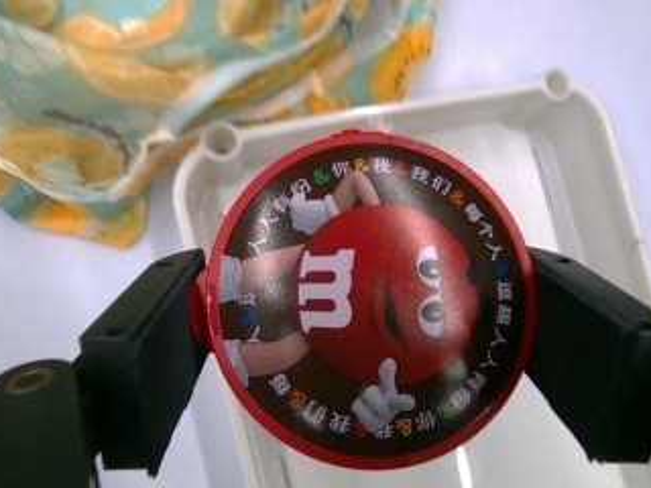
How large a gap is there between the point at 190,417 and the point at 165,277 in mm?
140

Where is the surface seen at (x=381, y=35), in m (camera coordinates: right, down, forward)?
(0.025, -0.095, 0.201)

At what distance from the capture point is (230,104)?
0.179m

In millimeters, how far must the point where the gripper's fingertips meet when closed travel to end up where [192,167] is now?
95

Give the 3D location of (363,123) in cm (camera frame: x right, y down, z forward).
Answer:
(1.7, -5.4, 19.9)

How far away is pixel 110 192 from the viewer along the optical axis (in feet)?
0.555

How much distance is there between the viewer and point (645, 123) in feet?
0.883

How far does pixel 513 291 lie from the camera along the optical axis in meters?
0.086

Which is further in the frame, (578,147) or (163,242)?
(578,147)

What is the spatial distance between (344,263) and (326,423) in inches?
1.19

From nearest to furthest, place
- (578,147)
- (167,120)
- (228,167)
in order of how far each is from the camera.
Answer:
(167,120) → (228,167) → (578,147)

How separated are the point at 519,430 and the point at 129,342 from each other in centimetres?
22.3

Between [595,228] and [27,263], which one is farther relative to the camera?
[595,228]

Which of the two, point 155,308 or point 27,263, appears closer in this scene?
point 155,308

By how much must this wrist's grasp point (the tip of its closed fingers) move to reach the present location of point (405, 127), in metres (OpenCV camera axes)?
(0.032, -0.066, 0.104)

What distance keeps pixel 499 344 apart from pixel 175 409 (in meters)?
0.062

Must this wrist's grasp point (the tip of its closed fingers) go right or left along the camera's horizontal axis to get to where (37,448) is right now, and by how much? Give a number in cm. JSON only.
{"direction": "left", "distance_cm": 4.1}

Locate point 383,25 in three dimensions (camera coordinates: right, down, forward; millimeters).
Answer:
(26, -100, 202)

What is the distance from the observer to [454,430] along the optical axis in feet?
0.273

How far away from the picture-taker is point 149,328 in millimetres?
69

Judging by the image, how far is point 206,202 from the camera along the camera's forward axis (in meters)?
0.210

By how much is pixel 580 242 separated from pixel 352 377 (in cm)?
20.9

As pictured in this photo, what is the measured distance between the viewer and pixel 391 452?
0.082 meters

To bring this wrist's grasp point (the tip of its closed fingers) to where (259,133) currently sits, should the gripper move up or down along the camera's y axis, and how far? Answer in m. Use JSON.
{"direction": "up", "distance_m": 0.054}

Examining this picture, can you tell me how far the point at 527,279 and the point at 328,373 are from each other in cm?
4.3

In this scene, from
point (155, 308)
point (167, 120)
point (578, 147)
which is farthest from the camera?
point (578, 147)

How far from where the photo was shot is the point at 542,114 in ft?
0.768
